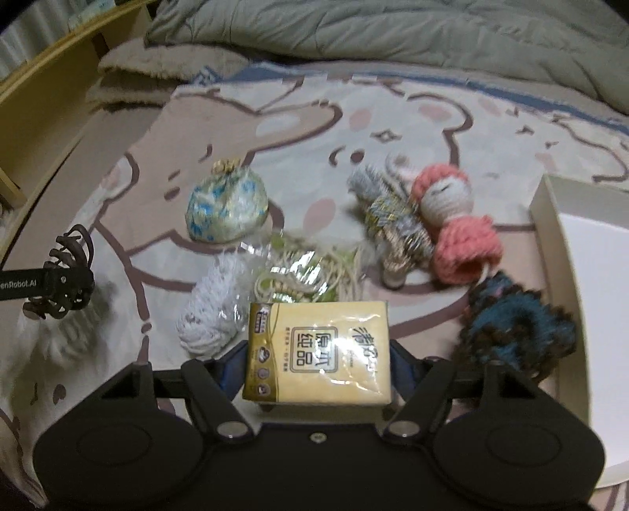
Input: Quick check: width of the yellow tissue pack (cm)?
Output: about 6.1 centimetres
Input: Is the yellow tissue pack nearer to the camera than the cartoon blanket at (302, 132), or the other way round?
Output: the yellow tissue pack
